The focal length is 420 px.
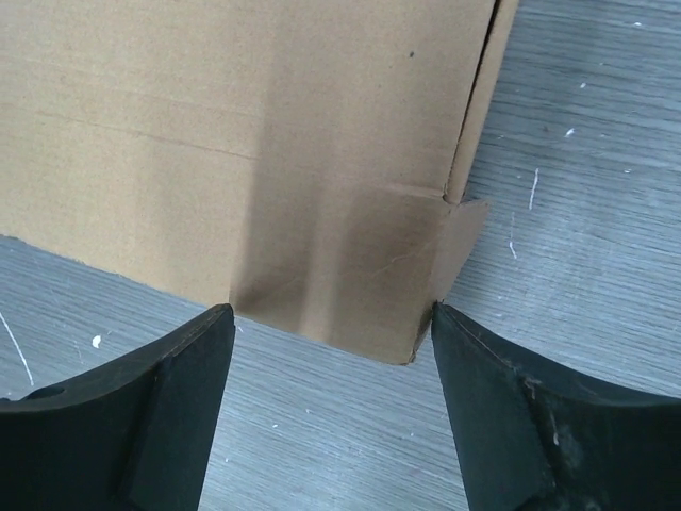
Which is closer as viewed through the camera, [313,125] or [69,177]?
[313,125]

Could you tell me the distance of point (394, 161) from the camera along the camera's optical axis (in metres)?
0.12

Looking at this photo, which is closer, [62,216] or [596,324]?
[62,216]

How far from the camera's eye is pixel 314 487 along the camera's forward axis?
0.24 m

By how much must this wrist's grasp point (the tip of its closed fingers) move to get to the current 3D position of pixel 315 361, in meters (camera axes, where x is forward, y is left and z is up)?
(0.069, 0.008, -0.035)

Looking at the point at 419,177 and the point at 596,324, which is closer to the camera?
the point at 419,177

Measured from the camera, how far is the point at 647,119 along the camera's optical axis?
0.512ft

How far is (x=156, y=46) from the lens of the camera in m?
0.13

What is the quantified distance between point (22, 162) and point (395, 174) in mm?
137

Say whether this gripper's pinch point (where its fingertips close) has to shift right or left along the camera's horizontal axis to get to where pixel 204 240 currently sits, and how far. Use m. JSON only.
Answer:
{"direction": "left", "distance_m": 0.041}

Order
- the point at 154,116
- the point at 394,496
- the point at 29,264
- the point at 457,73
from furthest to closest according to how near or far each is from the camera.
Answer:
1. the point at 29,264
2. the point at 394,496
3. the point at 154,116
4. the point at 457,73

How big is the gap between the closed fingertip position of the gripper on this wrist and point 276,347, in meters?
0.08

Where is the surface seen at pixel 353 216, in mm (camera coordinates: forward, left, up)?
(124, -6, 13)

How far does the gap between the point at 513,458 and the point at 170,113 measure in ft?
0.43

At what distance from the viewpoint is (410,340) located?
129mm

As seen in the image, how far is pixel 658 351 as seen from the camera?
0.569 feet

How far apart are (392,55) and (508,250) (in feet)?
0.34

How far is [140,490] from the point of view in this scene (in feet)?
0.27

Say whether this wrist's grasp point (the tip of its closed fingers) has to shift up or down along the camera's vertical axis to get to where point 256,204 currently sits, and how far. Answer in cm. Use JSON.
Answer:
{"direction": "up", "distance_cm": 3.5}

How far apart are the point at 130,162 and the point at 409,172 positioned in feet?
0.30

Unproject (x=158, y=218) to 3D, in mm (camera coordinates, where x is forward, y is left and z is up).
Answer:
(142, 60, 14)

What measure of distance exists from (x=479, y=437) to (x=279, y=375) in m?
0.14

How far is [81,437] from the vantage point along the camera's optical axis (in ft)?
0.20

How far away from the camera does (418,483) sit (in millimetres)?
219

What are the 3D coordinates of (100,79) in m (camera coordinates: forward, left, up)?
(0.137, 0.077, 0.060)

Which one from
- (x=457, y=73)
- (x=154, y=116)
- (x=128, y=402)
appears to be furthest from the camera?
(x=154, y=116)

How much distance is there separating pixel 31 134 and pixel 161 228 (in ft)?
0.20
